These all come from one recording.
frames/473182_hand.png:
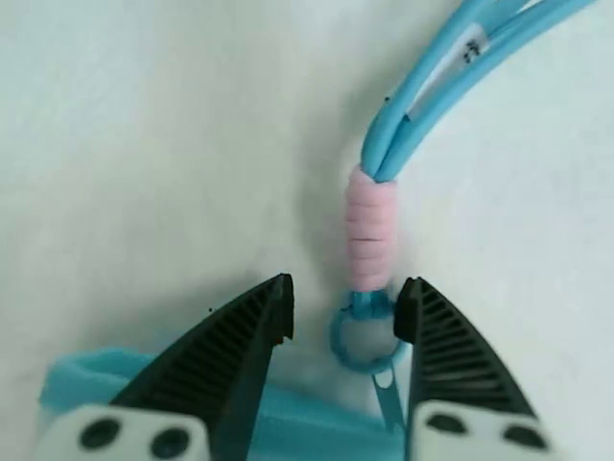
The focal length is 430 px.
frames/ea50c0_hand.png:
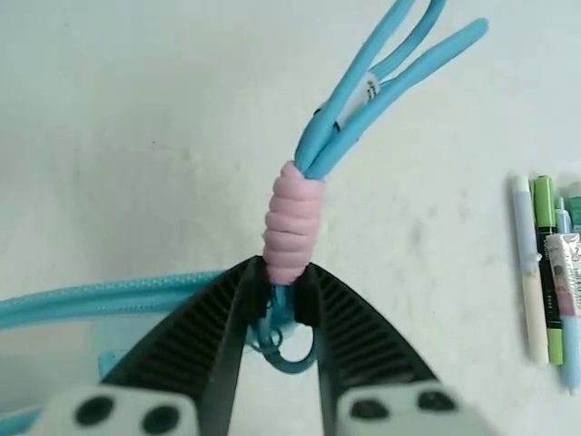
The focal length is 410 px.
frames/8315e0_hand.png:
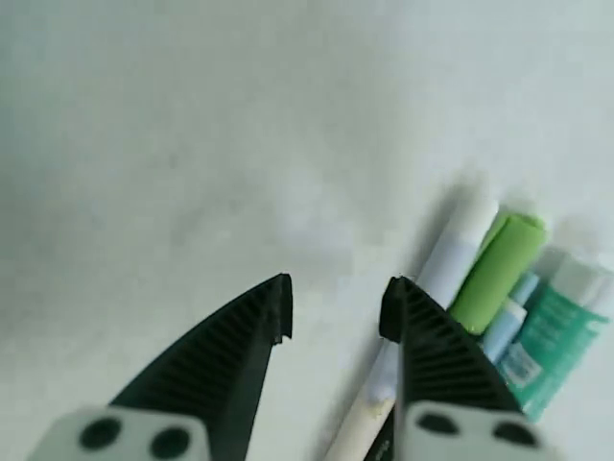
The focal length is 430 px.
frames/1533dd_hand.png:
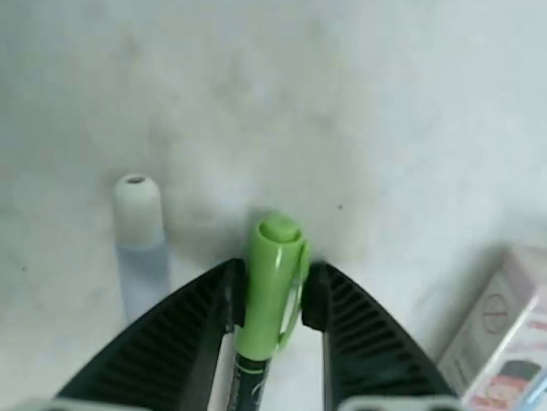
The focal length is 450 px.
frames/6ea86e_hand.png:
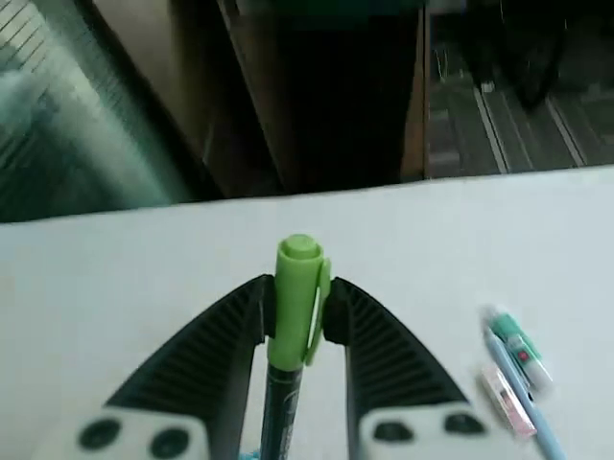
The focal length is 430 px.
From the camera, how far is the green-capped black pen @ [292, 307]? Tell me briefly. Approximately 136 mm.
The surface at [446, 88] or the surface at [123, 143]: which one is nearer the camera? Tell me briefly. The surface at [123, 143] is nearer the lens.
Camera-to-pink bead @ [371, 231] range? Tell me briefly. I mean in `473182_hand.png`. Depth: 132 mm.
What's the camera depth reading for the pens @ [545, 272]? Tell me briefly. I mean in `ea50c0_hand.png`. Estimated at 307 mm.
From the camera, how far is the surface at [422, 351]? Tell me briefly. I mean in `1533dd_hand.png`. About 94 mm from the camera.
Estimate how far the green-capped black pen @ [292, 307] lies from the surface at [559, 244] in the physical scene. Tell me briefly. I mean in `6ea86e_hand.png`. Approximately 414 mm.
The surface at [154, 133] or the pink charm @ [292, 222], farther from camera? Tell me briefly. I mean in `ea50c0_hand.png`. Looks like the surface at [154, 133].
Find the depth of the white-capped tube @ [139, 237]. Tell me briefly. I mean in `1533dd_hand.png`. Around 129 mm.
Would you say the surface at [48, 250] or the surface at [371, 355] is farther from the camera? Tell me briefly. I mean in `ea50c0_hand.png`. The surface at [48, 250], it's more distant.
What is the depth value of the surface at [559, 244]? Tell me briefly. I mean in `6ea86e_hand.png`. 456 mm.
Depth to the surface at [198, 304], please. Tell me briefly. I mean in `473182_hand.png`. Maybe 148 mm.
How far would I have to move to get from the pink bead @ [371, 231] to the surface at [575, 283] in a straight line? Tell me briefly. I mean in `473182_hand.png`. Best guess: 74 mm.
